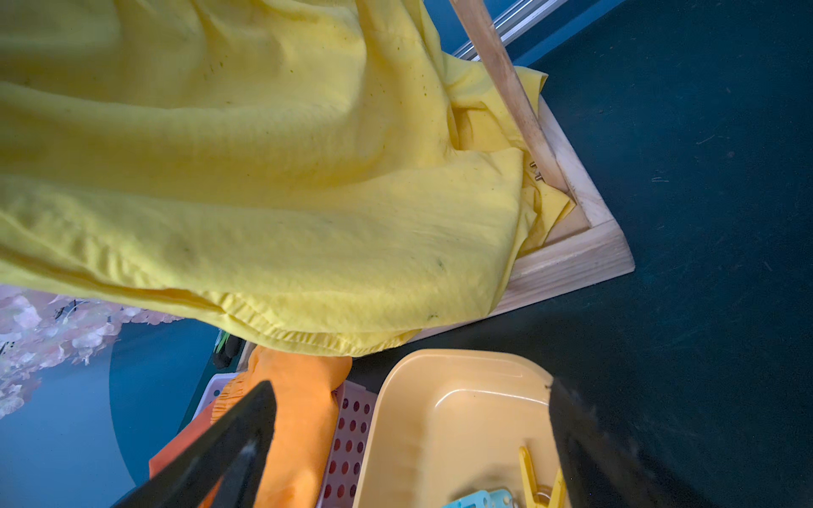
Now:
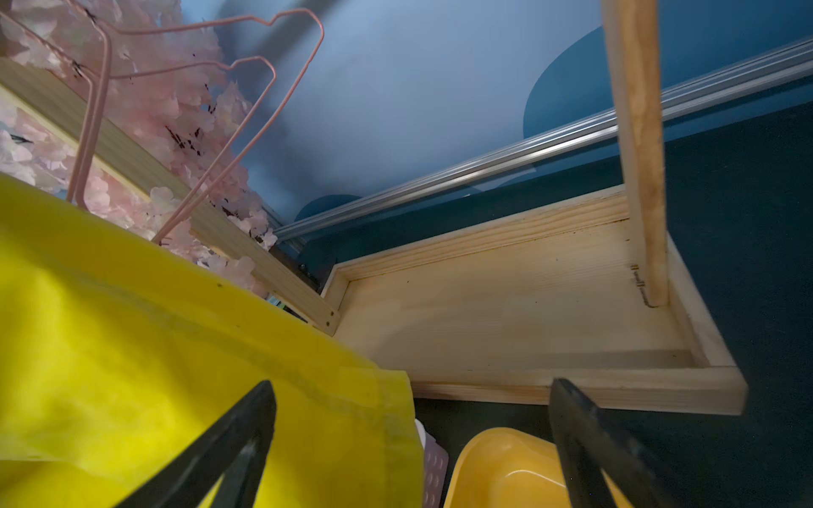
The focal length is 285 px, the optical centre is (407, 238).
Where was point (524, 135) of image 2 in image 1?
hidden
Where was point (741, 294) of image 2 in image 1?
[629, 158]
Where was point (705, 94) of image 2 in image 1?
out of view
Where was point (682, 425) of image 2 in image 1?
[588, 297]
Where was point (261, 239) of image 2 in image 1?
hidden
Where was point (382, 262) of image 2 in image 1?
hidden
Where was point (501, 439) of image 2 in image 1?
[424, 363]
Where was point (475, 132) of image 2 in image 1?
hidden
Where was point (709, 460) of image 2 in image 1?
[611, 321]
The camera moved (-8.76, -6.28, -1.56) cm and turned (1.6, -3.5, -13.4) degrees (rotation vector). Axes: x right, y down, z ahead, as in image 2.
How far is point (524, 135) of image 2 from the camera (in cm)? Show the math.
Same point in image 1: hidden, so can't triangulate
Depth by eye ≈ 50.5 cm
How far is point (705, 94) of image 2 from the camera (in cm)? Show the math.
Same point in image 1: out of view, so can't triangulate
Depth by eye ≈ 36.7 cm
